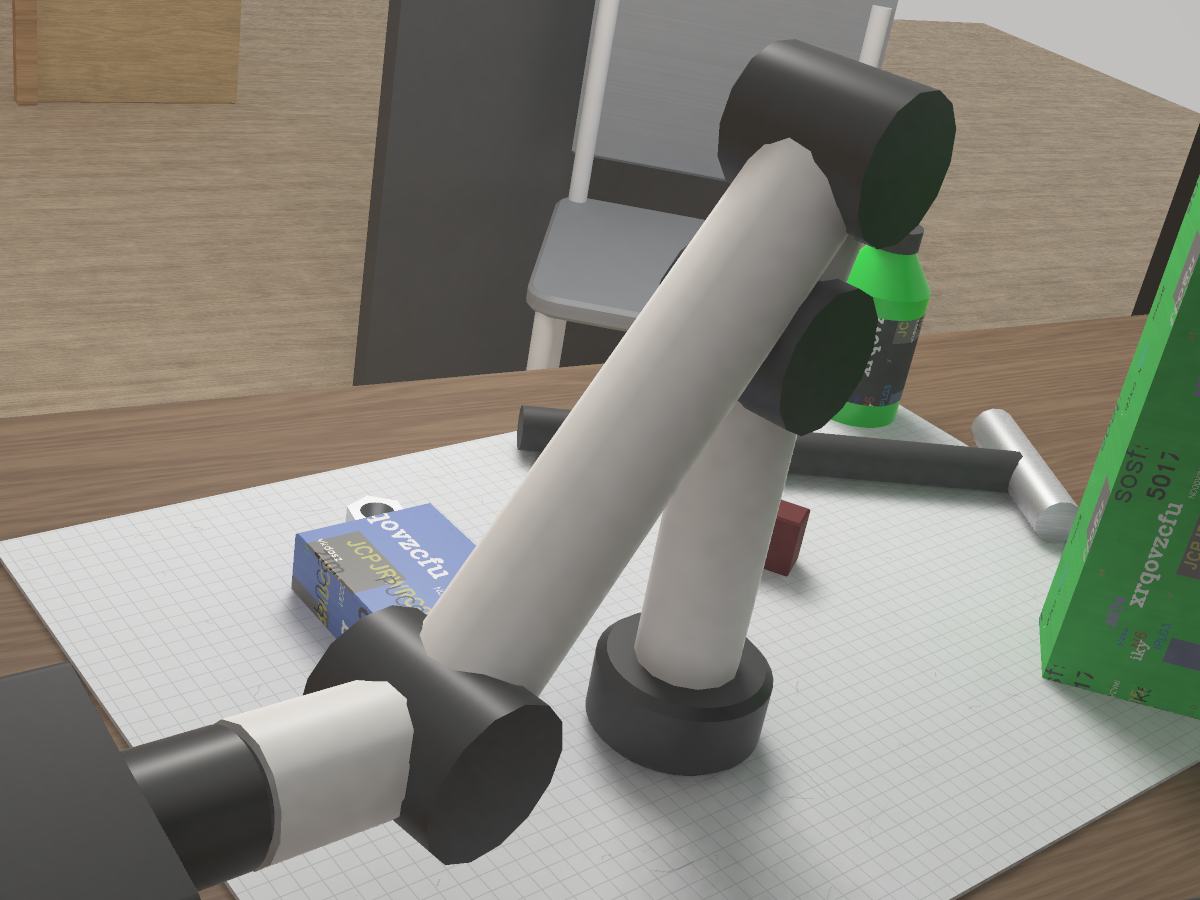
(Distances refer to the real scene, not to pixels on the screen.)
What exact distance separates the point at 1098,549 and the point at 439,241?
1.767m

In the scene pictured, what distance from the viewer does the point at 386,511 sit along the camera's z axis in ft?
2.422

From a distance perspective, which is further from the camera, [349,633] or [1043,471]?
[1043,471]

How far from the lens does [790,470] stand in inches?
33.46

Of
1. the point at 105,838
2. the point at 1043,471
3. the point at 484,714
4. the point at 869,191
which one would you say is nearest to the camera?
the point at 105,838

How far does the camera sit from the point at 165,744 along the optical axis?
0.412 m

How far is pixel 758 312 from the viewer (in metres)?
0.503

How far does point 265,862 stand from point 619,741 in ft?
0.702

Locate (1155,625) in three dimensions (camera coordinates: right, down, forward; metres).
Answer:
(0.254, 0.080, 0.695)

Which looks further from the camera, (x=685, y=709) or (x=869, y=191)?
(x=685, y=709)

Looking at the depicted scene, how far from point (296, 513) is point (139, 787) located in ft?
1.190

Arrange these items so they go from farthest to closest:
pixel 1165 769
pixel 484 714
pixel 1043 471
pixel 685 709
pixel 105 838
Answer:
pixel 1043 471, pixel 1165 769, pixel 685 709, pixel 484 714, pixel 105 838

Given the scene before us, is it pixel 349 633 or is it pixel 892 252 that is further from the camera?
pixel 892 252

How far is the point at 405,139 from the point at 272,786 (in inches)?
75.13

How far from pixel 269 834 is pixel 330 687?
2.46 inches

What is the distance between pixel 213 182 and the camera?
11.199 ft

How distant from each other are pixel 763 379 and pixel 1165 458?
231 millimetres

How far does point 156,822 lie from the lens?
1.244 ft

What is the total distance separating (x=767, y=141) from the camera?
52.5 cm

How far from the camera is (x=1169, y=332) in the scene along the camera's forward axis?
637mm

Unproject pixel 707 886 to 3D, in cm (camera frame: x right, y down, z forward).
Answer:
(4.0, 16.2, 56.3)

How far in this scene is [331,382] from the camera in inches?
104.44

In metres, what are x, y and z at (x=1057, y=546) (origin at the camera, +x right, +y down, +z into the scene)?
(0.252, 0.053, 0.838)
